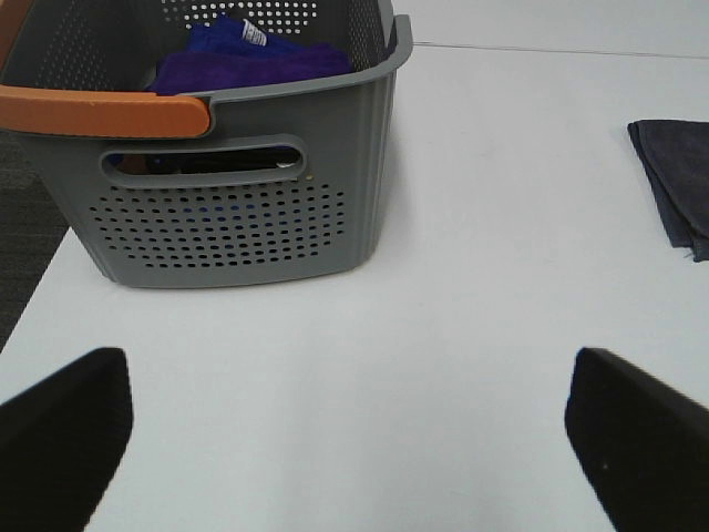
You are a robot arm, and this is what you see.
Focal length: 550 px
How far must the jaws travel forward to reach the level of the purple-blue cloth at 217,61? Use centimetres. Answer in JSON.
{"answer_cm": 42.3}
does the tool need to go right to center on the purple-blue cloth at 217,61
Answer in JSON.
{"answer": false}
